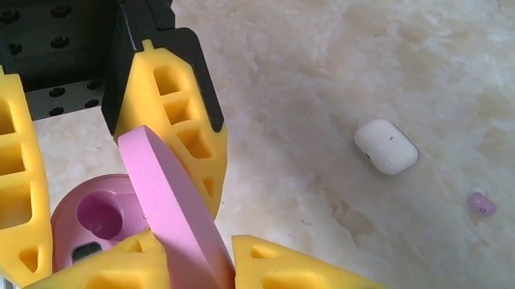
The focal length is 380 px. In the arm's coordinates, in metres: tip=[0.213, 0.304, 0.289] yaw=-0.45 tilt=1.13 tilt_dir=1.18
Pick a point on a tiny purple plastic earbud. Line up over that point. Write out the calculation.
Tiny purple plastic earbud: pixel (479, 202)
Spot straight below the gripper: (208, 251)
Gap right in the picture ~ 0.228 m
Gap up in the picture ~ 0.120 m
Picture right, in the arm's axes = (cos(yaw), sin(yaw)) = (cos(-0.45), sin(-0.45)) = (0.900, -0.435)
Picture up, in the arm's axes = (-sin(yaw), cos(yaw)) = (0.435, 0.900)
Move = gap right * picture right + gap up * picture up = 0.228 * (0.900, -0.435) + 0.120 * (0.435, 0.900) = (0.257, 0.009) m
Goal = tip + move = (0.213, 0.304) + (0.257, 0.009) = (0.470, 0.313) m
Length of the move = sqrt(0.257**2 + 0.009**2) = 0.257 m
Lined up to begin with (within 0.02 m)? 0.257 >= 0.02, so no
